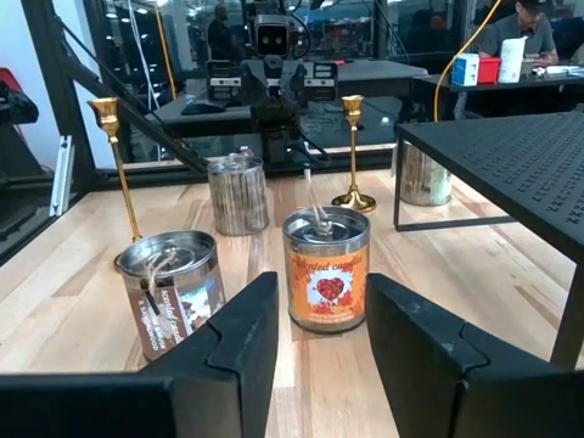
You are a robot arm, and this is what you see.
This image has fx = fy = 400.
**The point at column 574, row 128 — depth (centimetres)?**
40.1

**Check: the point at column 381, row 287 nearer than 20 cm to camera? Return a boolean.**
True

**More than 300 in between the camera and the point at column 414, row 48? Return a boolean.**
False

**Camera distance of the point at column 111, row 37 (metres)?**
3.588

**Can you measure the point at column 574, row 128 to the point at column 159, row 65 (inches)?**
153.5

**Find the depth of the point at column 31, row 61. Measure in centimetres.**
315.9

